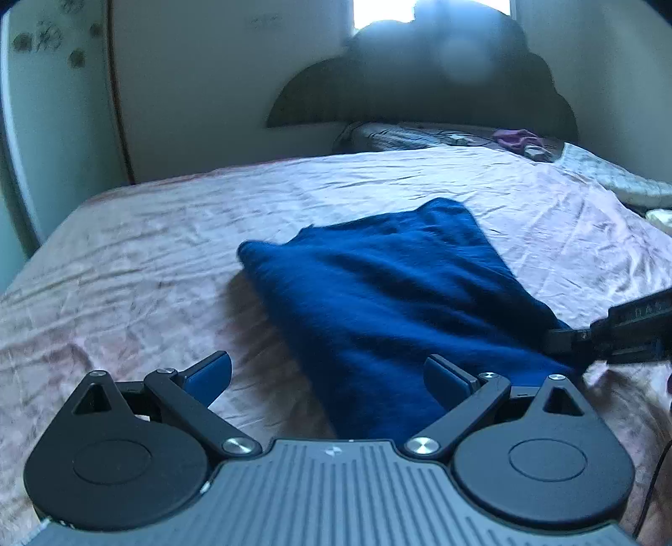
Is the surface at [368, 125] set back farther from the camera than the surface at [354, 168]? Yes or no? yes
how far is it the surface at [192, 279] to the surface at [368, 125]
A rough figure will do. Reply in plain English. As the crow flies, the surface at [192, 279] to the surface at [368, 125] is 1.2 meters.
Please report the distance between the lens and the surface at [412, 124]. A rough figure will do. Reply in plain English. The range from the camera to the surface at [412, 124] is 1.4 meters.
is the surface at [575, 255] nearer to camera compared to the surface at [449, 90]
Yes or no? yes
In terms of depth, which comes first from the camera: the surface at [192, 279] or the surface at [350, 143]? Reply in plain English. Weighing the surface at [192, 279] against the surface at [350, 143] for camera distance, the nearer is the surface at [192, 279].
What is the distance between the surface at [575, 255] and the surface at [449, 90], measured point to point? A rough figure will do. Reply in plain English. distance from the surface at [575, 255] to the surface at [449, 90] is roughly 1.4 meters
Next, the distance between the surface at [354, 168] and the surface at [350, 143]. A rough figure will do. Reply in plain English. As the crow flies, the surface at [354, 168] to the surface at [350, 143] is 0.8 meters.
